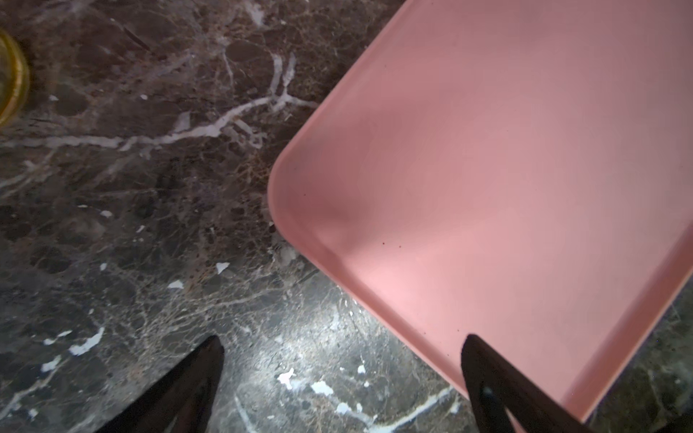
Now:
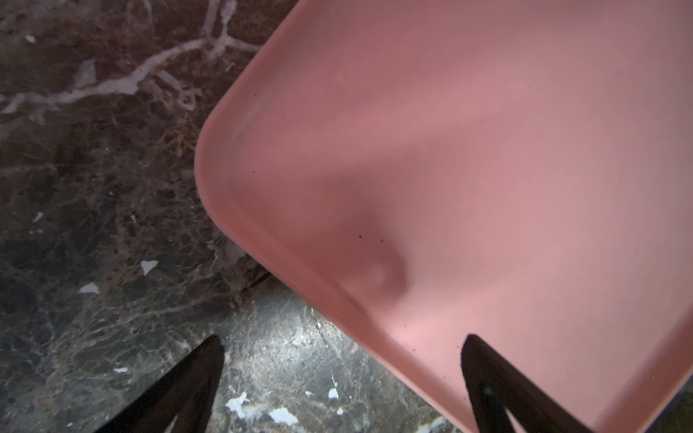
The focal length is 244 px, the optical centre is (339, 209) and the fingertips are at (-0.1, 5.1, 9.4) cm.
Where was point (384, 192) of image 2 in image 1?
[401, 209]
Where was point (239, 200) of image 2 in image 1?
[294, 216]
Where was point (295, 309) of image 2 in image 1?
[333, 300]
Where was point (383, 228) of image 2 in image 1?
[400, 237]
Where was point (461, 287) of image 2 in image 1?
[459, 282]
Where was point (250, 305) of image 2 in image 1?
[298, 297]
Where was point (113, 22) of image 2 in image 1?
[204, 85]
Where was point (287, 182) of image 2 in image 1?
[330, 203]
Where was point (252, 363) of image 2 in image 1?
[298, 344]
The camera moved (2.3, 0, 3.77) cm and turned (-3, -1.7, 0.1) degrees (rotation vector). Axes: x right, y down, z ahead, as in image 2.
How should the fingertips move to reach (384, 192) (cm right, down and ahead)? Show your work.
Same point in image 1: (401, 209)
Lens distortion: small
With the camera's turn undone = (401, 209) rotated by (3, 1.7, -0.1) degrees = (409, 196)
Disparity in x = 409 - 384 = 25 px
Pixels from centre = 409 - 339 = 70 px
Depth = (focal length · move right - pixels from centre · move ahead) / disparity = (244 · 2.3 - 70 · 3.77) / 25 = (561.2 - 263.9) / 25 = 297.3 / 25 = 11.9 cm
Right of the camera = (x - centre x) · depth / focal length = (384 - 339) · 11.9 / 244 = 2.2 cm
Down from the camera = (y - centre y) · depth / focal length = (192 - 209) · 11.9 / 244 = -0.8 cm
From the fingertips = (right, down, depth) - fingertips = (2.2, -0.8, 11.9) - (-0.1, 5.1, 9.4) = (2.3, -5.9, 2.5) cm
Between the fingers? no
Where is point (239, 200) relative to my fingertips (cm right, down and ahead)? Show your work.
Same point in image 1: (294, 216)
Lens distortion: small
With the camera's turn undone = (294, 216) rotated by (3, 1.7, -0.1) degrees = (301, 203)
Disparity in x = 301 - 239 = 62 px
Pixels from centre = 301 - 339 = -38 px
Depth = (focal length · move right - pixels from centre · move ahead) / disparity = (244 · 2.3 - (-38) · 3.77) / 62 = (561.2 - (-143.26)) / 62 = 704.46 / 62 = 11.4 cm
Right of the camera = (x - centre x) · depth / focal length = (239 - 339) · 11.4 / 244 = -4.7 cm
Down from the camera = (y - centre y) · depth / focal length = (200 - 209) · 11.4 / 244 = -0.4 cm
From the fingertips = (right, down, depth) - fingertips = (-4.7, -0.4, 11.4) - (-0.1, 5.1, 9.4) = (-4.6, -5.5, 2.0) cm
Between the fingers? no
